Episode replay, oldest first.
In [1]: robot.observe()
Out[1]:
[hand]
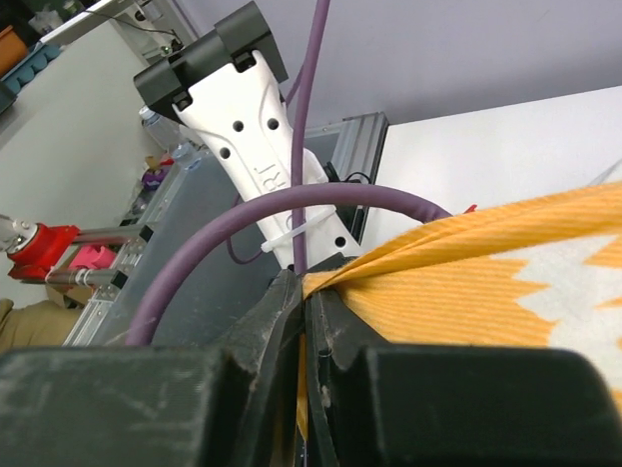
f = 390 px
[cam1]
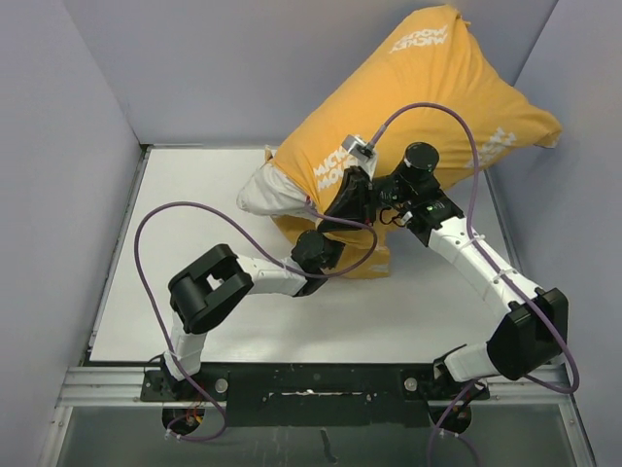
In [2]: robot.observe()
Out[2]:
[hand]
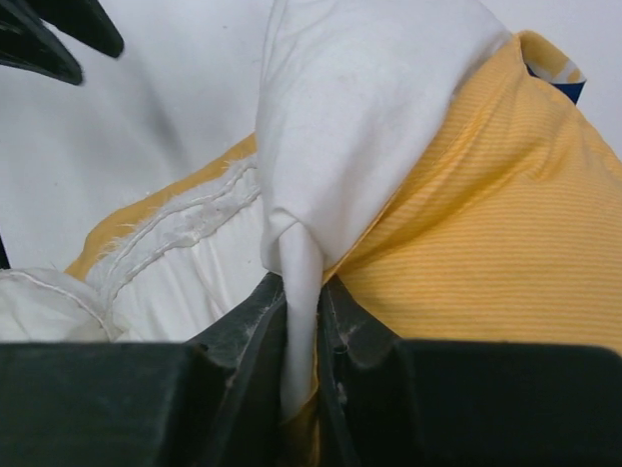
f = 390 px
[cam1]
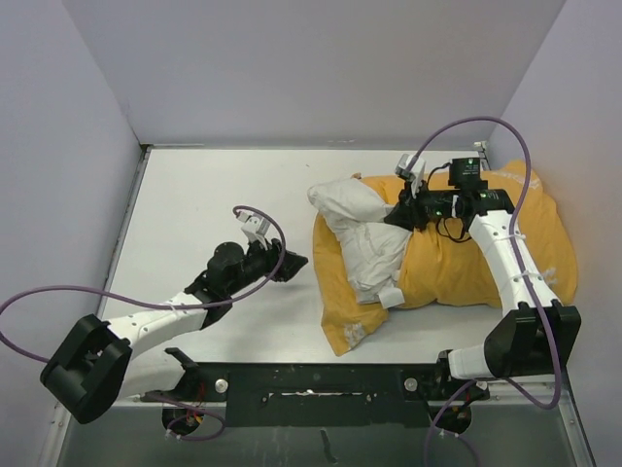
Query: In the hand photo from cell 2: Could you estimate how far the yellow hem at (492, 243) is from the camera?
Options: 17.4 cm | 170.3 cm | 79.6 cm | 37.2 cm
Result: 17.4 cm
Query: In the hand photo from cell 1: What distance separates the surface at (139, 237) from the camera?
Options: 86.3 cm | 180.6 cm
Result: 86.3 cm
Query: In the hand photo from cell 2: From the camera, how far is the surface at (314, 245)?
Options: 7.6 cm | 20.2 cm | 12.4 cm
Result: 12.4 cm
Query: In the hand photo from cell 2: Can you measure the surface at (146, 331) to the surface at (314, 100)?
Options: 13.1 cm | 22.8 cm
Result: 22.8 cm
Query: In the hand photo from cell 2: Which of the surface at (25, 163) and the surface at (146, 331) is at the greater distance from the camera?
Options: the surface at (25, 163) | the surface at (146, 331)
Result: the surface at (25, 163)
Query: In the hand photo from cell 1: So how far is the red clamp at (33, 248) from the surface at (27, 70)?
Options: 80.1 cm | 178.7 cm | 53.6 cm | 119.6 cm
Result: 178.7 cm
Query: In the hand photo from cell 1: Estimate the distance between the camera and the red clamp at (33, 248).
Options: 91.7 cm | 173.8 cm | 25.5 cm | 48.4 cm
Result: 91.7 cm
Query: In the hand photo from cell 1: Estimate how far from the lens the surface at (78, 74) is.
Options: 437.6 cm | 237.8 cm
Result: 237.8 cm
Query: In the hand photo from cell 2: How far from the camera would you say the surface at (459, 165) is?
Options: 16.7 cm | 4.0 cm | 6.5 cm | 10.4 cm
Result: 16.7 cm
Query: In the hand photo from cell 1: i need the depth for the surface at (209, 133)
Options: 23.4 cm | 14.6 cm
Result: 23.4 cm
